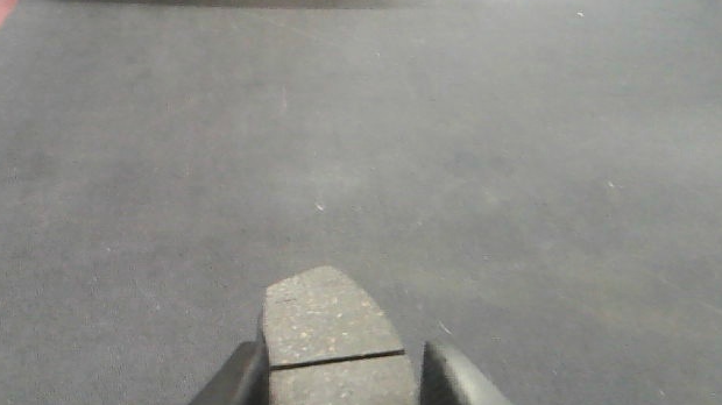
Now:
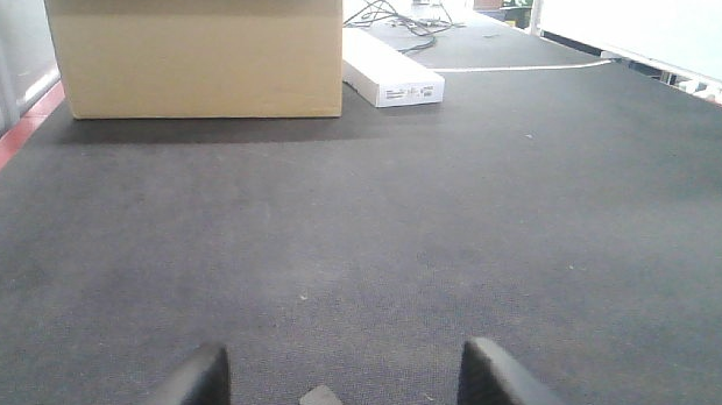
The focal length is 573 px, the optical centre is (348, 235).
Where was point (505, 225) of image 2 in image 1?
[544, 128]
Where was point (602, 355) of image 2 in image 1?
[632, 291]
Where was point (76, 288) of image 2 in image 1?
[81, 181]
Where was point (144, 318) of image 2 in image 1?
[154, 221]
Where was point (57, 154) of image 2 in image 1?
[55, 13]
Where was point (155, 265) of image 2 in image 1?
[164, 159]
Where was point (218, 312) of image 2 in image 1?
[230, 219]
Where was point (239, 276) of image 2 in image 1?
[252, 177]
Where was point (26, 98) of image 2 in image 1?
out of view
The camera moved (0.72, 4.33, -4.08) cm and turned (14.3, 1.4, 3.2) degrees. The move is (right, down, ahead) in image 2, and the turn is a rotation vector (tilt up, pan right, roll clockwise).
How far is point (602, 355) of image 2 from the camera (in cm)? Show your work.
In image 1: (632, 291)
Lens distortion: small
Corrected for the turn = (632, 291) rotated by (-14.3, -1.4, -3.2) degrees = (636, 424)
Disparity in y = 424 − 355 = 69 px
Pixels from centre = 424 − 235 = 189 px
Depth = (focal length × move down − pixels from centre × move ahead) ÷ disparity = (573 × 4.33 − 189 × (-4.08)) ÷ 69 = (2481.09 − (-771.12)) ÷ 69 = 3252.21 ÷ 69 = 47.1 cm
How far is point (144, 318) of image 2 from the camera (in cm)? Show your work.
In image 1: (154, 221)
Lens distortion: small
Corrected for the turn = (154, 221) rotated by (-14.3, -1.4, -3.2) degrees = (136, 379)
Disparity in y = 379 − 318 = 61 px
Pixels from centre = 379 − 235 = 144 px
Depth = (focal length × move down − pixels from centre × move ahead) ÷ disparity = (573 × 4.33 − 144 × (-4.08)) ÷ 61 = (2481.09 − (-587.52)) ÷ 61 = 3068.61 ÷ 61 = 50.3 cm
